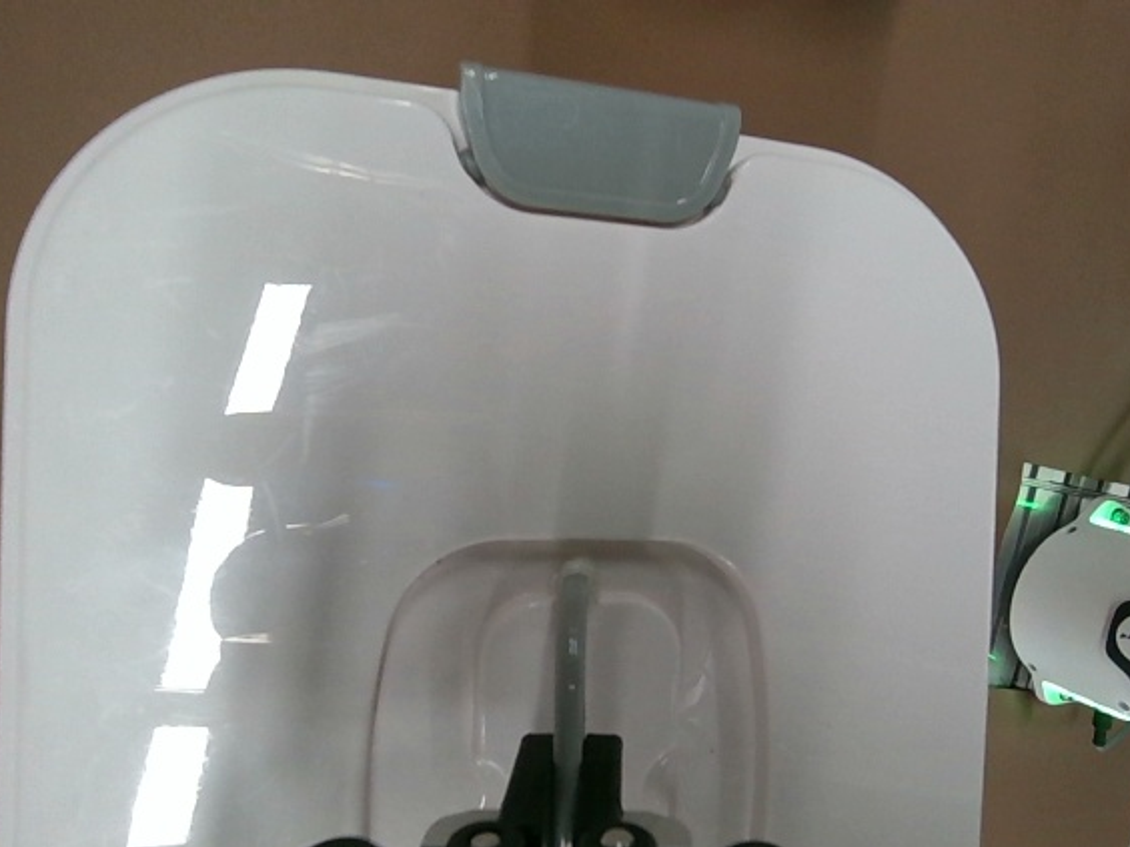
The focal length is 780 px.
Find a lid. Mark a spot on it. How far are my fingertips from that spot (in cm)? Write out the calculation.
Where the fingertips would meet: at (568, 782), depth ≈ 16.4 cm
Lid: at (373, 301), depth ≈ 17.4 cm
Forward = object depth - fingertip depth = 17.4 - 16.4 = 1.0 cm
Right of the fingertips ≈ -4.5 cm
Down from the fingertips ≈ -10.5 cm
Straight-line distance = sqrt(forward^2 + right^2 + down^2) = sqrt(1.0^2 + (-4.5)^2 + (-10.5)^2) = 11.5 cm
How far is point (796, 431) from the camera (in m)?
0.194
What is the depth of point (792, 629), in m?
0.198
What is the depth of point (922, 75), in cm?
55.0
